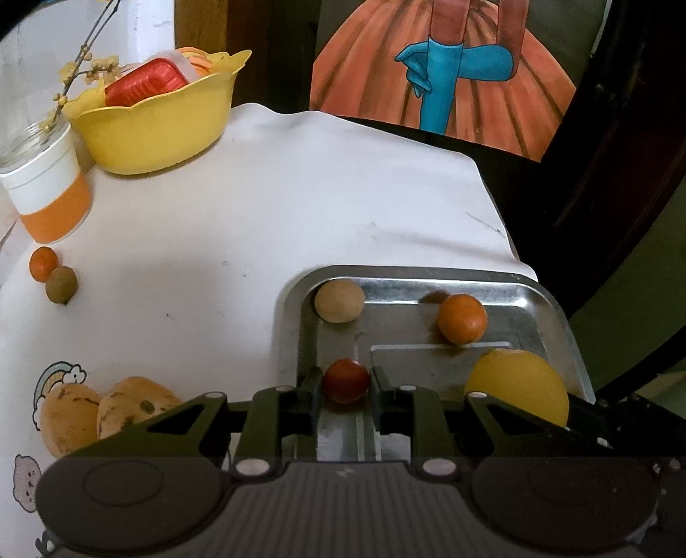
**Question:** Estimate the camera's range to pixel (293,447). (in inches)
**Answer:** 5.7 in.

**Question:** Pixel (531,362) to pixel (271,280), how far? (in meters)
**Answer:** 0.170 m.

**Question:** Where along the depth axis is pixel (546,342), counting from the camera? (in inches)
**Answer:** 7.9 in.

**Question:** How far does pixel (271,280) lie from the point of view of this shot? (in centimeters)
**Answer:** 21.6 cm.

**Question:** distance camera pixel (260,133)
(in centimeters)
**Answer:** 34.3 cm.

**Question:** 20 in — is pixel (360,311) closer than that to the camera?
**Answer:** Yes.

